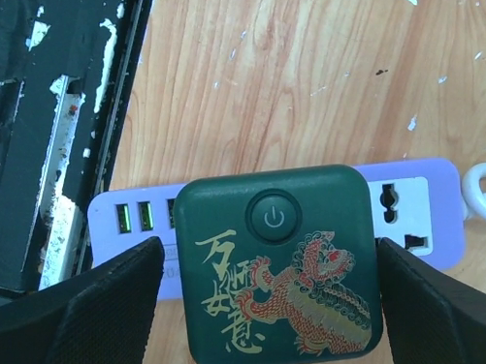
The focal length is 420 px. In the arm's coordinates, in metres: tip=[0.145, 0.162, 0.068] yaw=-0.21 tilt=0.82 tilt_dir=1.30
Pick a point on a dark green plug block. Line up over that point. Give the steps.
Dark green plug block: pixel (275, 237)
Going straight down, the gripper lands at: (268, 246)
Gap right in the image ≈ 0.001 m
Gap up in the image ≈ 0.008 m
Image right, in the arm's axes = (cos(yaw), sin(yaw)) = (cos(-0.21), sin(-0.21)) = (0.978, -0.208)
Image up, in the arm's axes = (-sin(yaw), cos(yaw)) = (0.208, 0.978)
Move = gap right · image right + gap up · image up = 0.001 · (0.978, -0.208) + 0.008 · (0.208, 0.978) = (0.003, 0.008) m
New position = tip + move = (0.145, 0.162) + (0.003, 0.008) = (0.148, 0.170) m
Distance to move = √(0.003² + 0.008²) = 0.009 m
Lined up before moving (within 0.02 m)? 0.009 < 0.02, so yes
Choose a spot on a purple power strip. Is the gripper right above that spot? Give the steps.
Purple power strip: pixel (113, 242)
Going straight down, the gripper lands at: (268, 246)
Gap right in the image ≈ -0.065 m
Gap up in the image ≈ -0.003 m
Image right, in the arm's axes = (cos(yaw), sin(yaw)) = (cos(-0.21), sin(-0.21)) = (0.978, -0.208)
Image up, in the arm's axes = (-sin(yaw), cos(yaw)) = (0.208, 0.978)
Move = gap right · image right + gap up · image up = -0.065 · (0.978, -0.208) + (-0.003) · (0.208, 0.978) = (-0.064, 0.011) m
New position = tip + move = (0.145, 0.162) + (-0.064, 0.011) = (0.081, 0.173) m
Distance to move = √((-0.064)² + 0.011²) = 0.065 m
Lined up (within 0.02 m)? 0.065 ≥ 0.02, so no
